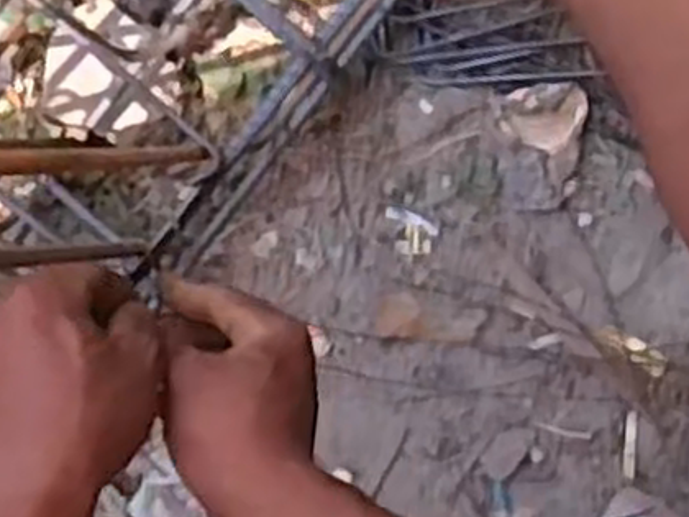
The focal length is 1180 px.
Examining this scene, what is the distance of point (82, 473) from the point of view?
0.497 meters

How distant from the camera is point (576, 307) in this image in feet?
2.657

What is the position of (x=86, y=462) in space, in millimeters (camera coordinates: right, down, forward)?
(-102, 81, 500)

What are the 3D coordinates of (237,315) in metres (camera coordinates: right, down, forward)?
(-0.051, 0.028, 0.594)

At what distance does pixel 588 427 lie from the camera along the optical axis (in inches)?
32.12

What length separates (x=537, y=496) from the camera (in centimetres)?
81.7

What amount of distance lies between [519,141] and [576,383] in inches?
6.81

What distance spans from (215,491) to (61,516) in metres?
0.070

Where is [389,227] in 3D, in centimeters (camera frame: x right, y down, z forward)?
(3.3, -2.2, 82.4)

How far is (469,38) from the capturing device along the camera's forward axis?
2.675 feet

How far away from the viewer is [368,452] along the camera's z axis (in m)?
0.827

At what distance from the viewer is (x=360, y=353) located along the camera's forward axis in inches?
32.57

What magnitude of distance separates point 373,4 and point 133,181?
0.669 feet

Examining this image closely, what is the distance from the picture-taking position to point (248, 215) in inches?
32.87

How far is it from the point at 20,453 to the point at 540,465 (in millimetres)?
419

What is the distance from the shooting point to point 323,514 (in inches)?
19.56
